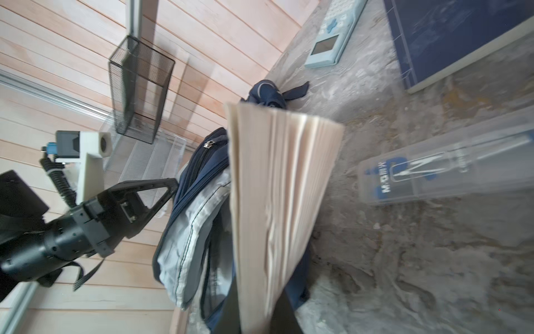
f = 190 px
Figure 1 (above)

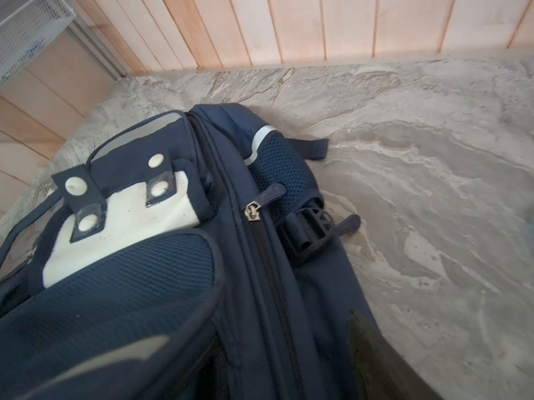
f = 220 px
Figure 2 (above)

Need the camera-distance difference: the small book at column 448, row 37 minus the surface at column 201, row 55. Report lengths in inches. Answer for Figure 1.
-16.9

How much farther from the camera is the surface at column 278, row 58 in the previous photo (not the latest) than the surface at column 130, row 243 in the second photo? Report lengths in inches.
16.5

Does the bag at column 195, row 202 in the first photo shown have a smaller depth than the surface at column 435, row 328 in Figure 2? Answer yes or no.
No.

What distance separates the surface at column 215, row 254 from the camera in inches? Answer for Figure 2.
4.9

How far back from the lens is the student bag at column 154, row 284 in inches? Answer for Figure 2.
5.0

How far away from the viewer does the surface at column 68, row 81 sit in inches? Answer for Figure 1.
28.3

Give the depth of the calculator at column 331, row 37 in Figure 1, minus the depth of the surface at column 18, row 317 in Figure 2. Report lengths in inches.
6.6

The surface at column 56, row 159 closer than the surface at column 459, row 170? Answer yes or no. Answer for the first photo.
No.

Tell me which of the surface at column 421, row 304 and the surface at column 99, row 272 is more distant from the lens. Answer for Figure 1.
surface at column 99, row 272

